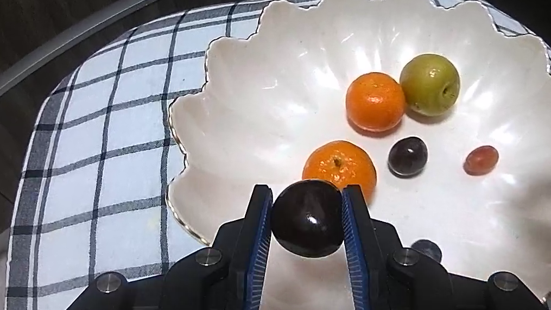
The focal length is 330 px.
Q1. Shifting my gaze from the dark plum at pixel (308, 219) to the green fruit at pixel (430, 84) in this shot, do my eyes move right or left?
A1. right

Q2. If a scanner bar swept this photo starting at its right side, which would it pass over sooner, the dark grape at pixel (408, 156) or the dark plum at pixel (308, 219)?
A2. the dark grape

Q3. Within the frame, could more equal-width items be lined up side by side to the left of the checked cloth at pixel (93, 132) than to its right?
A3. no

